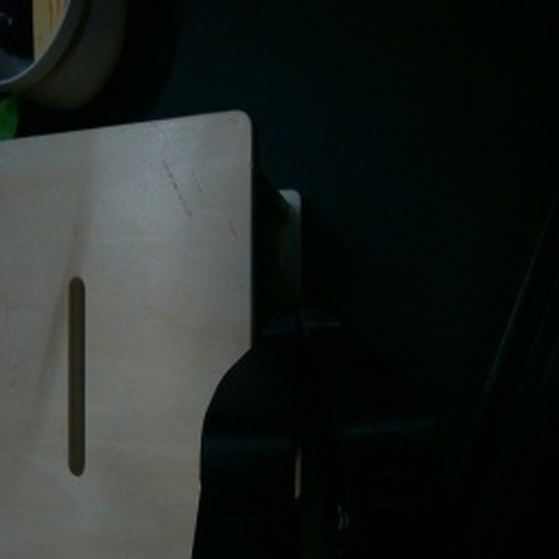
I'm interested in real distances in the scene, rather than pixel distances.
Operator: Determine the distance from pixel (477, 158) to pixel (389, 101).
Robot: roughly 5.2 centimetres
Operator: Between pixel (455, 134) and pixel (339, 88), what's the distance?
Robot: roughly 6.8 centimetres
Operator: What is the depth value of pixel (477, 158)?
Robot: roughly 18.1 centimetres
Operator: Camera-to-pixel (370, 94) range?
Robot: roughly 19.8 centimetres
